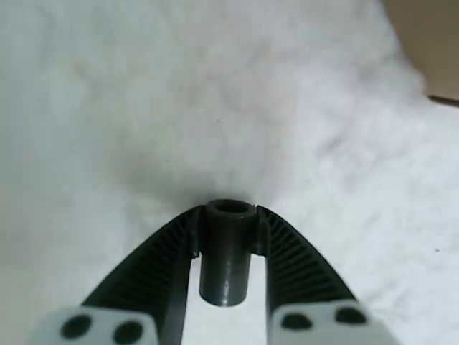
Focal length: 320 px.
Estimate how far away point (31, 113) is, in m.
0.11
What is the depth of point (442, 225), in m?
0.14
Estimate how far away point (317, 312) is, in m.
0.08
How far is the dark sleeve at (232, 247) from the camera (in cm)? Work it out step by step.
Physical size ≈ 4.0 cm
Edges: (232, 200), (232, 306)
Size in pixels = 306 - 200 = 106 px
Distance from the camera = focal length * physical size / size in pixels = 320 * 4.0 / 106 = 12.1 cm
